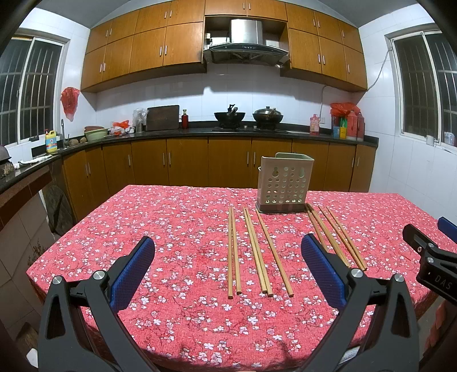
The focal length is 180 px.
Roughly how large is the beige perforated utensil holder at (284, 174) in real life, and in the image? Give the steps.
True size: about 15.6 cm
Edges: (282, 212), (287, 153)
Apparent size = sqrt((287 - 282)^2 + (212 - 153)^2) = 59 px
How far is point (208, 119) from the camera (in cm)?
196.5
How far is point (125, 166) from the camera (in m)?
1.544
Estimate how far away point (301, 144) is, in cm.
151.1
